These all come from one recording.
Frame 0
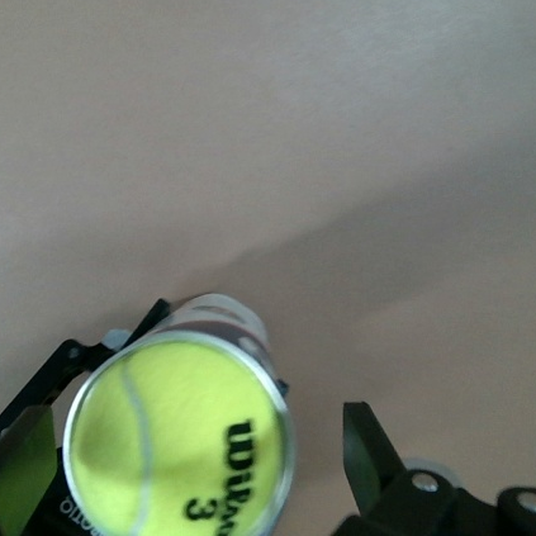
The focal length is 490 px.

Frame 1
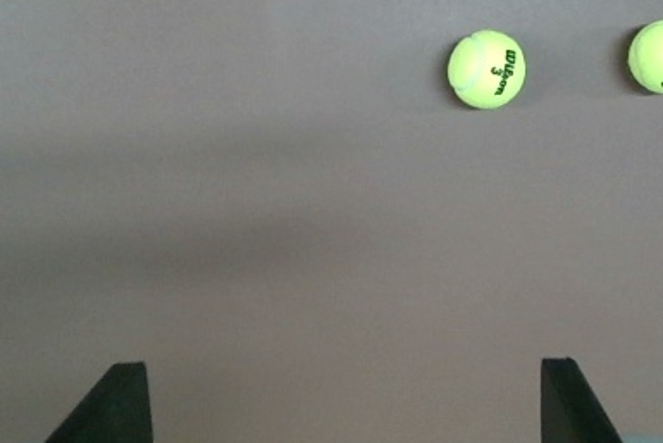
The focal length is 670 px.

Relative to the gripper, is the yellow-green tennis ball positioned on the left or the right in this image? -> Right.
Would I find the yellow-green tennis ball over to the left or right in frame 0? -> Left.
